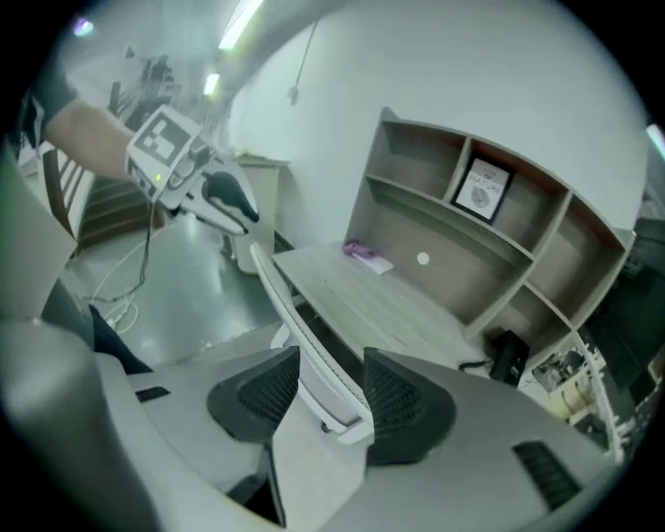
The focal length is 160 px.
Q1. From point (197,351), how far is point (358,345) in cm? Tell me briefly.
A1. The 3D distance between point (197,351) and point (358,345) comes to 79.9 centimeters.

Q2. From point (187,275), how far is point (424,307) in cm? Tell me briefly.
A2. The 3D distance between point (187,275) and point (424,307) comes to 146.3 centimeters.

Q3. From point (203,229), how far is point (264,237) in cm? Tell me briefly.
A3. The 3D distance between point (203,229) and point (264,237) comes to 112.6 centimeters.

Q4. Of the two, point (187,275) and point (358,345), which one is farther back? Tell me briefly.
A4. For point (187,275) versus point (358,345), the deeper object is point (187,275).

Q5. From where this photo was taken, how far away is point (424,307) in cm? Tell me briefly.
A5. Point (424,307) sits 52.8 centimeters from the camera.

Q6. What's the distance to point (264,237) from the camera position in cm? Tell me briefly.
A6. From the viewpoint of this photo, point (264,237) is 99.8 centimeters away.

